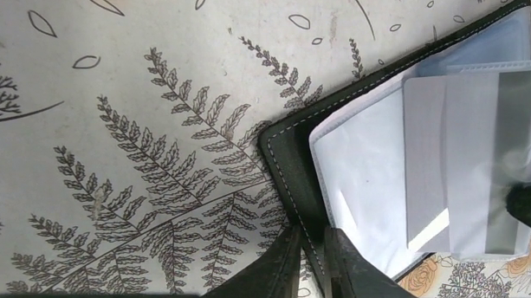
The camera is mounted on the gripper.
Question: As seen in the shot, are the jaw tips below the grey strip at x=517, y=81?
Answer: yes

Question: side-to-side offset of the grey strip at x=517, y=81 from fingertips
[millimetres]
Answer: right by 77

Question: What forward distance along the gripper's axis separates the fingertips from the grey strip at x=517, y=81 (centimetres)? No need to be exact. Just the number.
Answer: 4

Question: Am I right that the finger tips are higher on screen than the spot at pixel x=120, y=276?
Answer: yes

